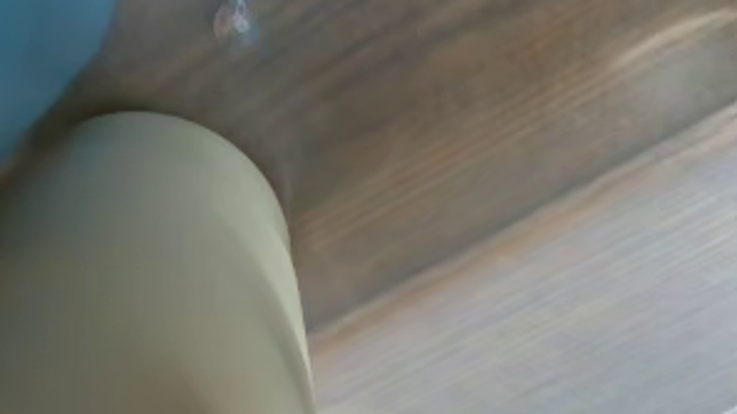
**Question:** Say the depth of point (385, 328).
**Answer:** It's 218 mm away.

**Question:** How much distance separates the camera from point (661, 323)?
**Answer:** It's about 224 mm away.

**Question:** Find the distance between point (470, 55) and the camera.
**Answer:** Point (470, 55) sits about 197 mm away.

